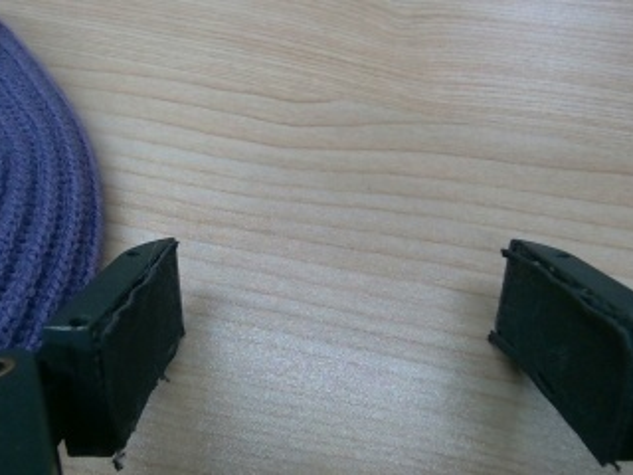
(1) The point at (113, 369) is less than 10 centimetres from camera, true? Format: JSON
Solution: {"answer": true}
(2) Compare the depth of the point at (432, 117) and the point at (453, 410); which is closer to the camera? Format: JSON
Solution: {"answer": "point at (453, 410)"}
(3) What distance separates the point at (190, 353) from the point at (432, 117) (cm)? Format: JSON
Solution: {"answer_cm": 9.9}
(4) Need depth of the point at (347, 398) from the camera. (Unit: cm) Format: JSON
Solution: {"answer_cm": 9.8}
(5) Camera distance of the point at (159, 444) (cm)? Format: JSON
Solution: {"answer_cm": 9.3}
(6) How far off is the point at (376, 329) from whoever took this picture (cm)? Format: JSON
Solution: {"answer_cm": 10.6}
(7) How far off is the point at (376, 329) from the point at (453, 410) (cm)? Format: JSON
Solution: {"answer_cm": 2.5}
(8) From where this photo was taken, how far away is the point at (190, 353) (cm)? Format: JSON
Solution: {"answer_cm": 10.2}
